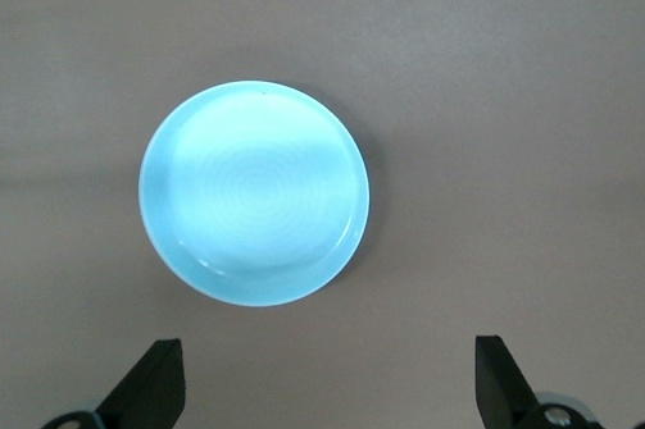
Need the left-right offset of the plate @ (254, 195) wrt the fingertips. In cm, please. left 7.8
